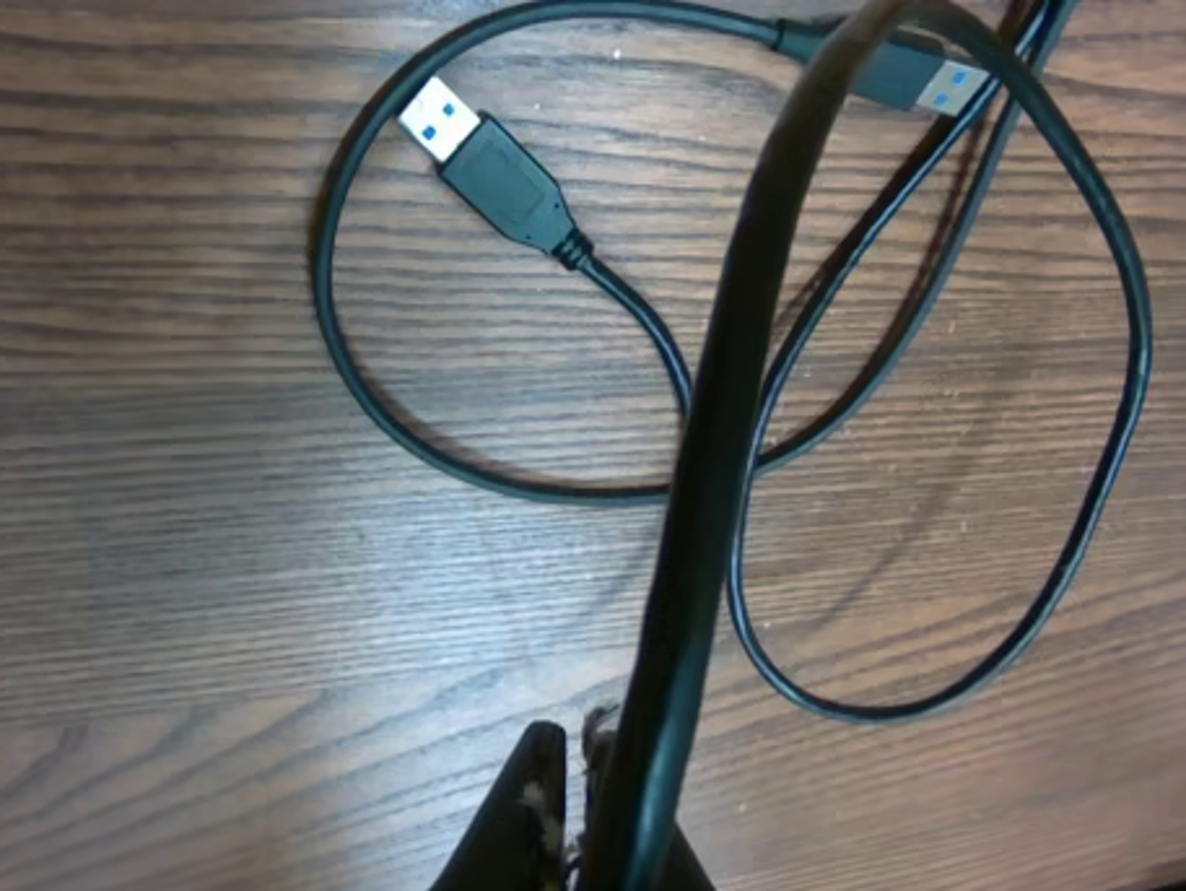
Prompt: I need the length of the USB plug at [491, 170]. (in millimetres) Number only.
Response: 47

Prompt: Edge to edge, how wide is the USB plug at [491, 170] (millimetres)? Number only.
Response: 16

